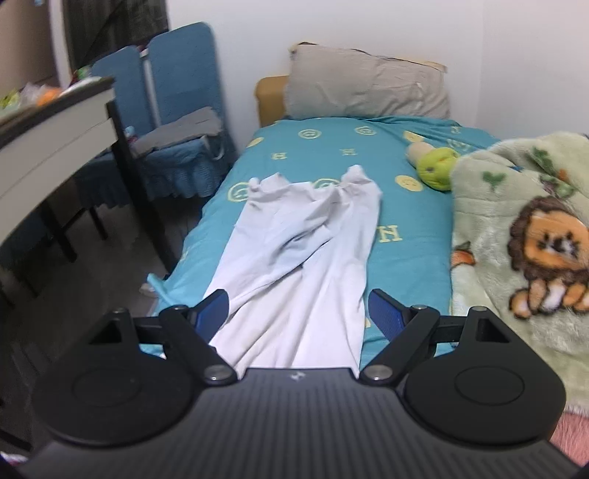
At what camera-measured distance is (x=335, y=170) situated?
689mm

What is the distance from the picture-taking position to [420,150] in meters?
0.659

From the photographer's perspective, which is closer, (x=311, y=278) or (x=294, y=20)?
(x=311, y=278)

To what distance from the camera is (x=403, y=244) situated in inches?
17.91

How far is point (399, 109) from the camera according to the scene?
3.081 feet

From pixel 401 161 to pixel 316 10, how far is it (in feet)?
2.669

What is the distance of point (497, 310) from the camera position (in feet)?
0.968

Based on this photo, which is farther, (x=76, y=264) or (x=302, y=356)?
(x=76, y=264)

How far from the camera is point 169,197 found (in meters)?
1.193

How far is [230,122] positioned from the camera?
1.286 meters

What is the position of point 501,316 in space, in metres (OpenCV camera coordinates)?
(0.275, 0.121, 0.284)

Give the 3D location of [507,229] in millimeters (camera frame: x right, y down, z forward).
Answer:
(299, 2, 312)

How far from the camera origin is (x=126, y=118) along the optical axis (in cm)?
116.2

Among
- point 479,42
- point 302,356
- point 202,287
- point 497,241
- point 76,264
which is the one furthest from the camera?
point 76,264

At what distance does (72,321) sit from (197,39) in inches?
53.94

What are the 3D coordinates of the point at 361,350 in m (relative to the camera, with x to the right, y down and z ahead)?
(0.075, 0.148, 0.302)

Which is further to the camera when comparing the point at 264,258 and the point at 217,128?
the point at 217,128

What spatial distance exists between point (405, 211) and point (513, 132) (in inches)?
33.12

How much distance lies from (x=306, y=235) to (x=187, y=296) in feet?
0.719

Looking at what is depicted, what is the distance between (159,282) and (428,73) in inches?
46.36

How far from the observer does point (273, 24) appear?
0.971m

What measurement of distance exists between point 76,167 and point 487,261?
87.5 cm

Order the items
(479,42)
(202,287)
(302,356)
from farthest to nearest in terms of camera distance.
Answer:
(479,42) → (202,287) → (302,356)
